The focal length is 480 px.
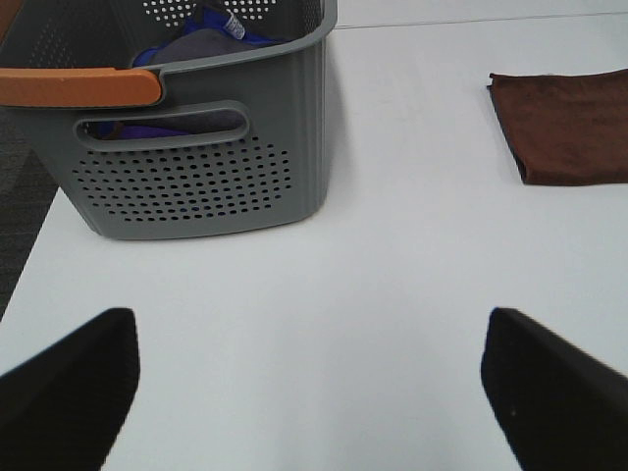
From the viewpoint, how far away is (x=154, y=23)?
1.940 ft

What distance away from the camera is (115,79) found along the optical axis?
11.74 inches

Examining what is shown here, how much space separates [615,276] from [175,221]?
0.370 meters

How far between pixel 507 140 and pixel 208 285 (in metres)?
0.330

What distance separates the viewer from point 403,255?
42.2 cm

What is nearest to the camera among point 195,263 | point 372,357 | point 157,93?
point 157,93

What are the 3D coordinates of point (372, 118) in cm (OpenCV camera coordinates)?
(6.7, -10.7, 54.1)

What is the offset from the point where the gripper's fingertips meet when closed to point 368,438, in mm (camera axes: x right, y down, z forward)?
(38, 120, 210)

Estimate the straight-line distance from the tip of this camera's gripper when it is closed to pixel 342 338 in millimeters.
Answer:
266

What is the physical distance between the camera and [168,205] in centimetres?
40.7

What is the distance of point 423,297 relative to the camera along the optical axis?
0.395 meters

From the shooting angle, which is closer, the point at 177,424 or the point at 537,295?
the point at 177,424

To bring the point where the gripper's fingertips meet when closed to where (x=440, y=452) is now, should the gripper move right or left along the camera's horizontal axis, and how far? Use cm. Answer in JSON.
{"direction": "right", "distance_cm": 8.4}

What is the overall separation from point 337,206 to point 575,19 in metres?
0.440

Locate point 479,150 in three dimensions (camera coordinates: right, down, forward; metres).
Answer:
(0.171, -0.065, 0.498)

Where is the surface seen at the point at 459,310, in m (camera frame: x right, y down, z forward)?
(0.117, 0.077, 0.386)

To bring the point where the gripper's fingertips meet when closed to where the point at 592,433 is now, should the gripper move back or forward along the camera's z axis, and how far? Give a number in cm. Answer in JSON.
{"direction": "back", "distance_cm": 4.1}

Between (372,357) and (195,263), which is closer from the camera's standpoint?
(372,357)

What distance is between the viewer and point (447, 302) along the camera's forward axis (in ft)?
1.283

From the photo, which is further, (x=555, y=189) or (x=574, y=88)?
(x=574, y=88)

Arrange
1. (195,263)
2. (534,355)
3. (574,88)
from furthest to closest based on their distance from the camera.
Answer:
1. (574,88)
2. (195,263)
3. (534,355)

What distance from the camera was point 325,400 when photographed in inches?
13.75

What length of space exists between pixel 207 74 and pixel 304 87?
0.214ft

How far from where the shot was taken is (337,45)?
0.638 metres

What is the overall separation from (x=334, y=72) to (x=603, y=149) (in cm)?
30.7

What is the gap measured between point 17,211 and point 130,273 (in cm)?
126.9

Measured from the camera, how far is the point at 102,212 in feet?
1.355
